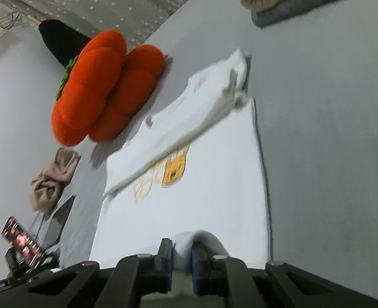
(1) How much extra distance from the camera does the orange pumpkin cushion at 106,88 have compared with the grey bed at 367,160?
Solution: Around 469mm, I think.
(2) How much extra distance from the camera does the spot at 37,109 have compared with the sleeve at 177,133?
Solution: Around 1770mm, I think.
(3) How much extra distance from the camera does the spot at 191,40 have compared with the spot at 70,229?
Solution: Around 93mm, I think.
